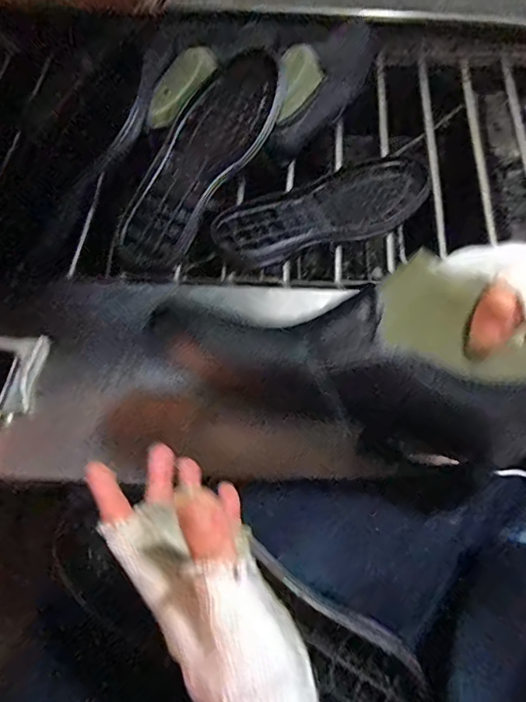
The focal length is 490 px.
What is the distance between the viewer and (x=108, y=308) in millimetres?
529

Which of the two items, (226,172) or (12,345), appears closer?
(12,345)

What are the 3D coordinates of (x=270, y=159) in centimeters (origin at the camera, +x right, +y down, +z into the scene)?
(1.0, -25.4, 64.7)

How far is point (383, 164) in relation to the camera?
0.646m

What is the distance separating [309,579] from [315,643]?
0.043 metres

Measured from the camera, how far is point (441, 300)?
1.051 feet

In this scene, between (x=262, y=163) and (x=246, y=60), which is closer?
(x=246, y=60)

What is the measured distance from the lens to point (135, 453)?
45.5 centimetres

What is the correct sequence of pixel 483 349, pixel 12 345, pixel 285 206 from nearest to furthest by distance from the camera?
pixel 483 349, pixel 12 345, pixel 285 206

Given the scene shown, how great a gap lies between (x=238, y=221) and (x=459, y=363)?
14.18 inches

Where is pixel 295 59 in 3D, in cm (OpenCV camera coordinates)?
(3.9, -35.4, 59.5)

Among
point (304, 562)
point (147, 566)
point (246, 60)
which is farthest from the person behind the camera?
point (246, 60)

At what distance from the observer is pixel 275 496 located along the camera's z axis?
429mm

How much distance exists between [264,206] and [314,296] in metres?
0.157

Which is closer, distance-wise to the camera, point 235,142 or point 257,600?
point 257,600

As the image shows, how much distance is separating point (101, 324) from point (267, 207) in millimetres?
259

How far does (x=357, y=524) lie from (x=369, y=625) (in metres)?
0.076

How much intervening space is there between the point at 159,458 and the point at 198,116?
423mm

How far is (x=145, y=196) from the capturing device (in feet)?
1.938

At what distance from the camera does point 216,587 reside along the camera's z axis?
233 millimetres

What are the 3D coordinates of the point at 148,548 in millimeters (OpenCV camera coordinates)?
(-66, 113, 280)

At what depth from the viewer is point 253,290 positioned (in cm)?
55.5

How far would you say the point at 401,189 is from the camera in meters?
0.633
